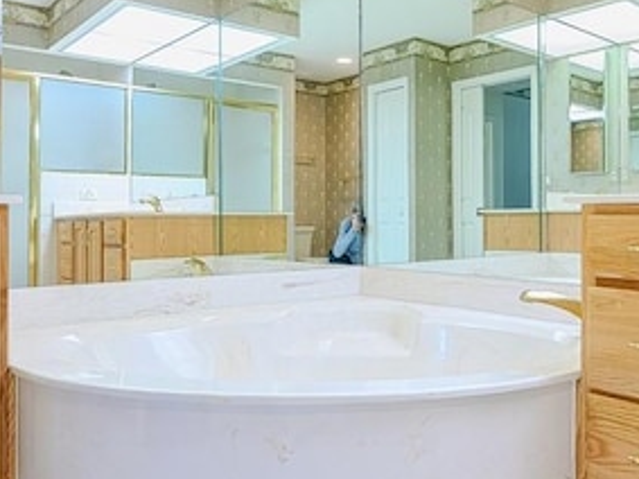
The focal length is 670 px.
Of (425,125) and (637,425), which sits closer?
(637,425)

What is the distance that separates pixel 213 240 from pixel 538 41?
1.50 meters

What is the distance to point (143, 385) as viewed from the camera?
4.95 feet

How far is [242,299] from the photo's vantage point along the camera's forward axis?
263cm

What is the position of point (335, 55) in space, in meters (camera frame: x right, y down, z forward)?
(0.08, -0.83, 3.01)

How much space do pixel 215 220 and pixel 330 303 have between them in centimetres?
59

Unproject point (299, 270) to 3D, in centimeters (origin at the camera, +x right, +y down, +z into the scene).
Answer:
(-7, 12, 280)

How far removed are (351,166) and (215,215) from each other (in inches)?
25.8

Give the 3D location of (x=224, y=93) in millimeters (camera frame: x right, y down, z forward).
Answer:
(-377, -609, 2861)

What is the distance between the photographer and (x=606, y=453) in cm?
147

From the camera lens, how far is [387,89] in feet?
9.76

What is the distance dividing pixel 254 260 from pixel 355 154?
667mm

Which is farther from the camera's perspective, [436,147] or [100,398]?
[436,147]

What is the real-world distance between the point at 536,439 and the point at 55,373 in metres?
1.11

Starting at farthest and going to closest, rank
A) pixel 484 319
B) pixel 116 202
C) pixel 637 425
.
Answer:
pixel 116 202
pixel 484 319
pixel 637 425

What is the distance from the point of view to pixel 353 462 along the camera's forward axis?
1413 millimetres

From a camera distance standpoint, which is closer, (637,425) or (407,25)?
(637,425)

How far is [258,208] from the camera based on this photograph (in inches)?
116

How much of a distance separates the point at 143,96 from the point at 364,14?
1025 mm

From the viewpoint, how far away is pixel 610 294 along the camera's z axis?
1465 mm

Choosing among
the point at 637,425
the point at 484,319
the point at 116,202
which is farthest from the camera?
the point at 116,202

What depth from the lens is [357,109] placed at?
119 inches

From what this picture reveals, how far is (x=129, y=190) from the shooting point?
2617mm
